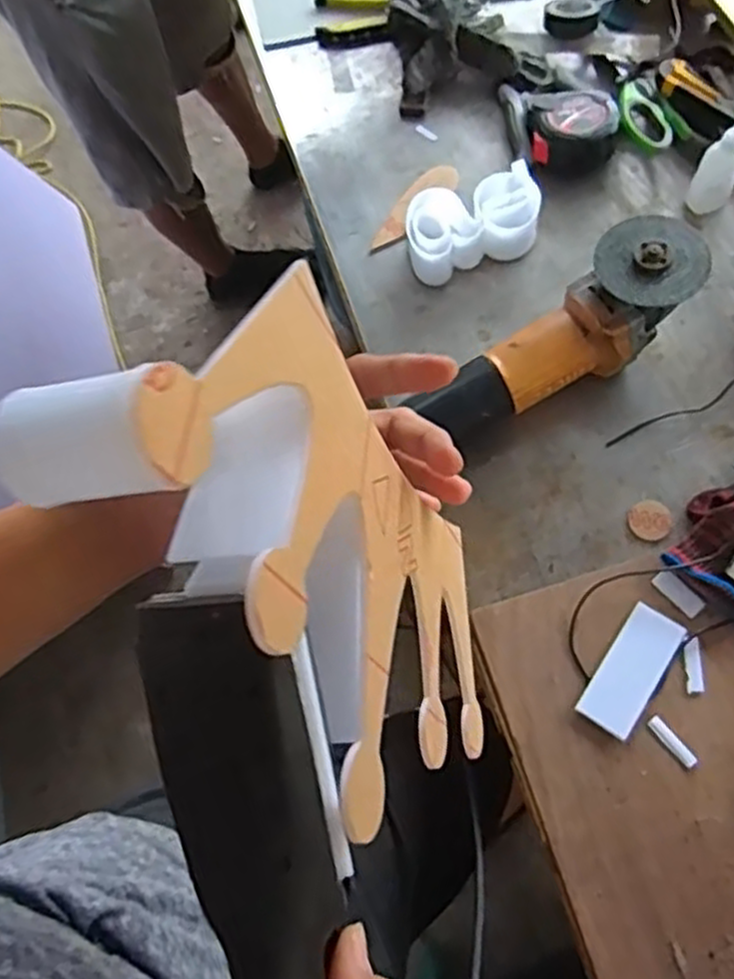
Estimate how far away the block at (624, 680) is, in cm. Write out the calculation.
Opposite edges: (664, 615), (599, 727)
Real span ~ 9.1 cm
Span in the image = sqrt((664 - 599)**2 + (727 - 615)**2) = 129 px
Focal length ~ 770 px
Distance from the camera = focal length * real span / span in the image = 770 * 9.1 / 129 = 54.3 cm
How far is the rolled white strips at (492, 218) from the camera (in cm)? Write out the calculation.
Opposite edges: (407, 245), (542, 203)
Real span ~ 12.8 cm
Span in the image = sqrt((542 - 407)**2 + (245 - 203)**2) = 141 px
Distance from the camera = focal length * real span / span in the image = 770 * 12.8 / 141 = 69.9 cm
